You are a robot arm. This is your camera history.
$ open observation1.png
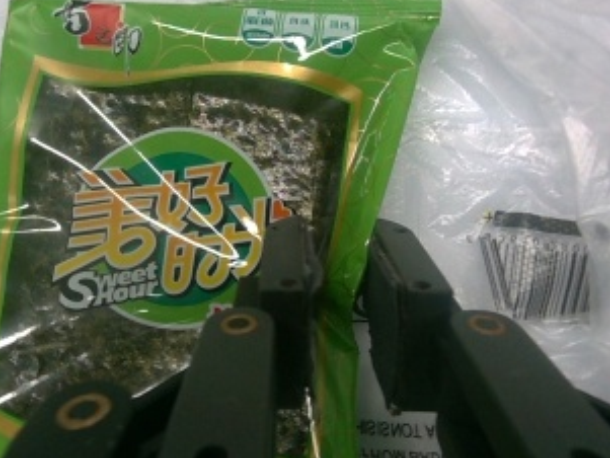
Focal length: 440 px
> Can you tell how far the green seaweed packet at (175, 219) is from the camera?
11.1 cm
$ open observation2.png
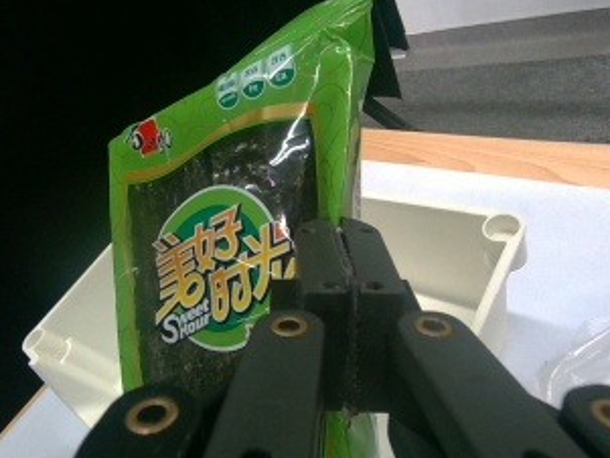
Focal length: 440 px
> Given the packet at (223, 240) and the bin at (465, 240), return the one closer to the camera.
The packet
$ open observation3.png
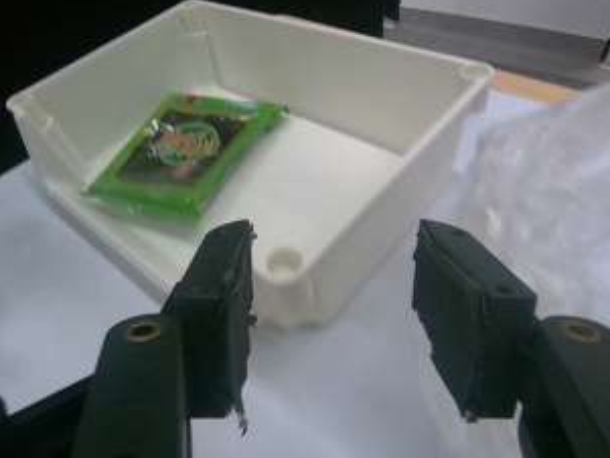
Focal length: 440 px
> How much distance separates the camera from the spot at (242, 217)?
32.2 cm
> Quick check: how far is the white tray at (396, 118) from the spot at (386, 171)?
3.9 cm
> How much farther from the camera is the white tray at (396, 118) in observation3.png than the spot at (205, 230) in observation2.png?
18.0 cm
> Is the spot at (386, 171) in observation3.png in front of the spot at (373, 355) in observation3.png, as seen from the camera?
No
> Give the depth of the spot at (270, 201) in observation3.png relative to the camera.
32.9 cm
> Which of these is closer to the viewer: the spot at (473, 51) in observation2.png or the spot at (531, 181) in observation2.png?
The spot at (531, 181) in observation2.png
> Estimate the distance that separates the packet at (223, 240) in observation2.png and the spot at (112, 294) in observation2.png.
26.2 cm
